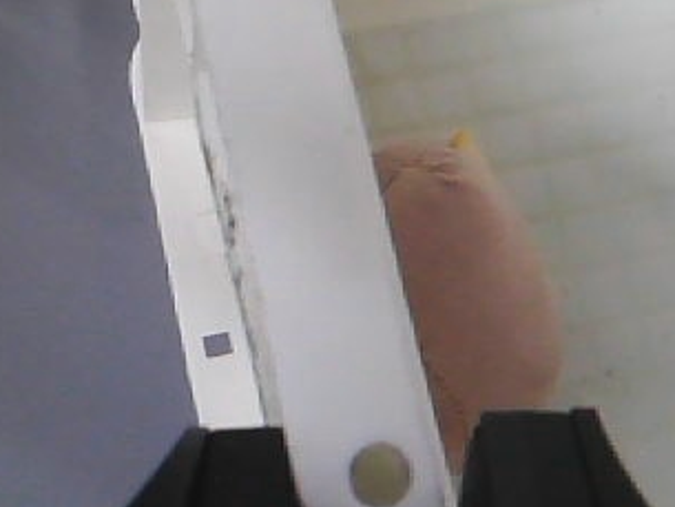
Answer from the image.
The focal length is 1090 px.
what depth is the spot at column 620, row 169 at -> 37.6 centimetres
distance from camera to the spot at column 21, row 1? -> 126.0 centimetres
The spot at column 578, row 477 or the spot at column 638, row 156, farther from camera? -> The spot at column 638, row 156
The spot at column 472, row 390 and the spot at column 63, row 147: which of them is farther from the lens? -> The spot at column 63, row 147
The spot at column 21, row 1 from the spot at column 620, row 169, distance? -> 102.9 centimetres
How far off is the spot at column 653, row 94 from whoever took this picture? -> 38.4 centimetres
